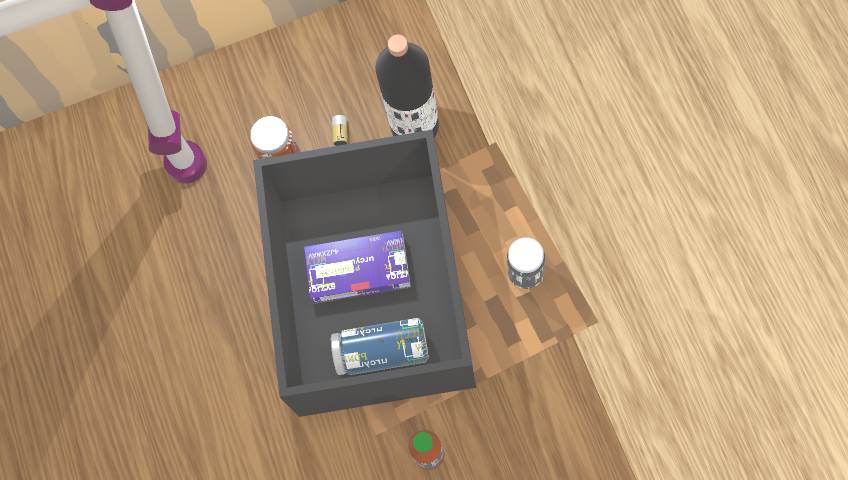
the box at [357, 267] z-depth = 2.05 m
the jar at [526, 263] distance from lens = 1.96 m
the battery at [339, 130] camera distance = 2.15 m
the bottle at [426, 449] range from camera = 1.85 m
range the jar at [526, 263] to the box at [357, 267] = 0.29 m
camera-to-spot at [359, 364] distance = 1.97 m
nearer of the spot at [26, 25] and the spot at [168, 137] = The spot at [26, 25]
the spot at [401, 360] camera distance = 1.97 m
